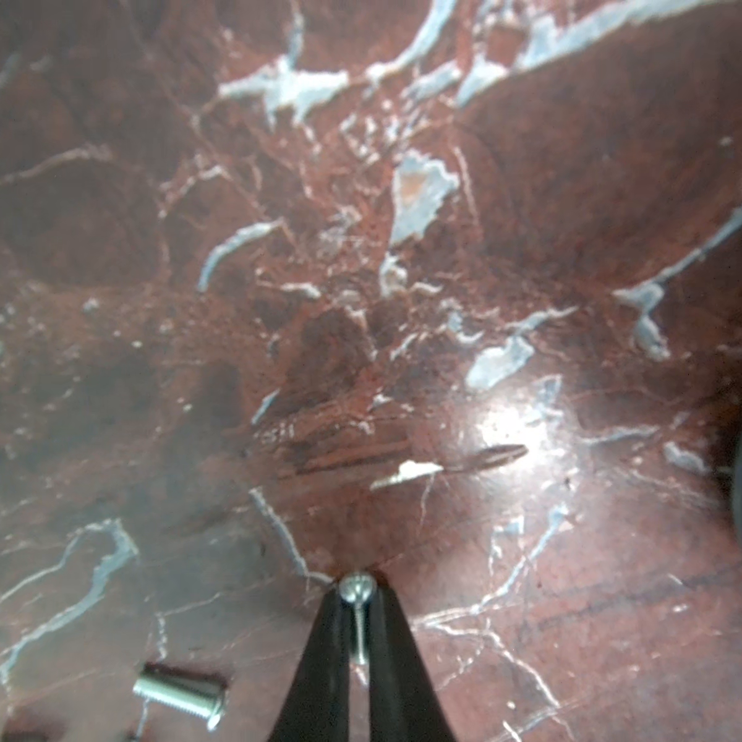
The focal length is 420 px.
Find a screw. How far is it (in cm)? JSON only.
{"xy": [195, 697], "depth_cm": 10.2}
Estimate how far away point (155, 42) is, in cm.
6.3
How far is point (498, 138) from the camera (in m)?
0.067
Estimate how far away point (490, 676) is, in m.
0.103
